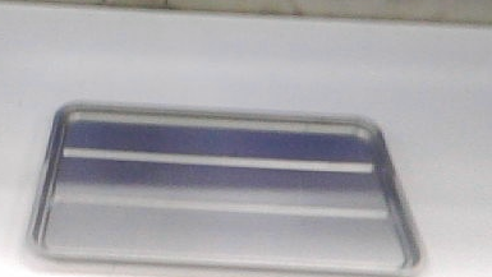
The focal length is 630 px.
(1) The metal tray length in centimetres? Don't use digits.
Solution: Twenty-four centimetres
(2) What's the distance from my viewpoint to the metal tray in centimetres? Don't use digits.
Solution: Forty-one centimetres
